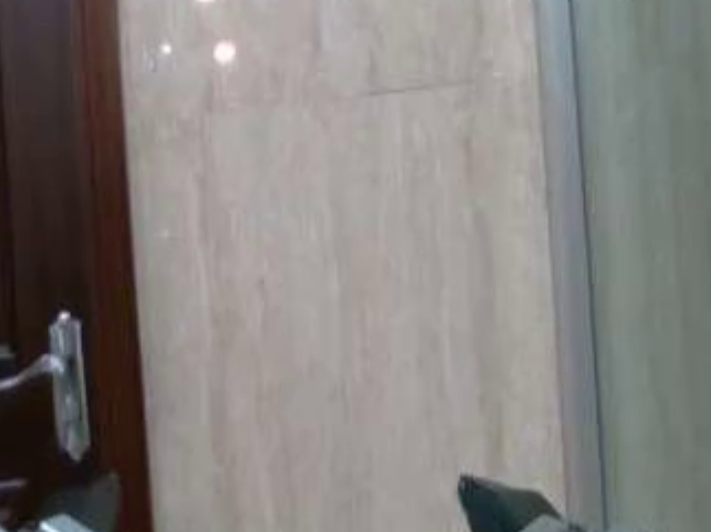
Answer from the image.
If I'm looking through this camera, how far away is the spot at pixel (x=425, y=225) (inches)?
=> I'd estimate 36.0 in.
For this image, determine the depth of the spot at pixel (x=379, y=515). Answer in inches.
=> 35.5 in or so.
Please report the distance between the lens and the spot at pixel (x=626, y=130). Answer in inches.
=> Roughly 35.7 in from the viewpoint.
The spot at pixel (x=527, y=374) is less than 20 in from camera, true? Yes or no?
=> No.
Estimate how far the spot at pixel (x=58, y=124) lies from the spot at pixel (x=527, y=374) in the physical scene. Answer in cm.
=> Best guess: 67.4 cm.
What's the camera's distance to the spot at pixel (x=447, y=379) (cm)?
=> Maybe 91.7 cm.
